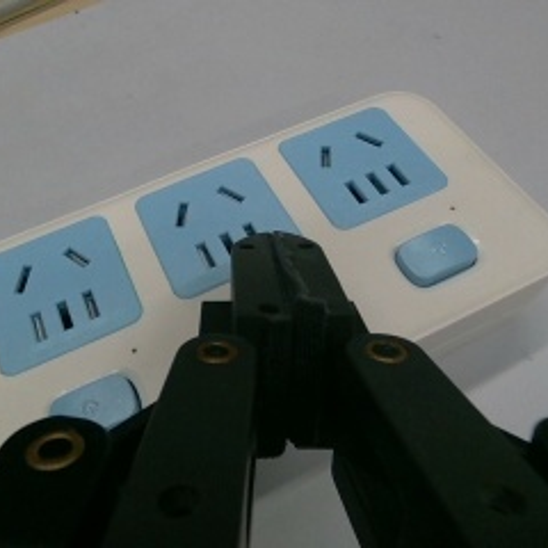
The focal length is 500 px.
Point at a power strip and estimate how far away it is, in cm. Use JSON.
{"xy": [37, 329], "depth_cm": 11.3}
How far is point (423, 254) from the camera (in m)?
0.114
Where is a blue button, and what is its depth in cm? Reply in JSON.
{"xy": [437, 254], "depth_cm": 11.3}
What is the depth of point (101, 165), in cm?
18.0
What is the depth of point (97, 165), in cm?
18.0
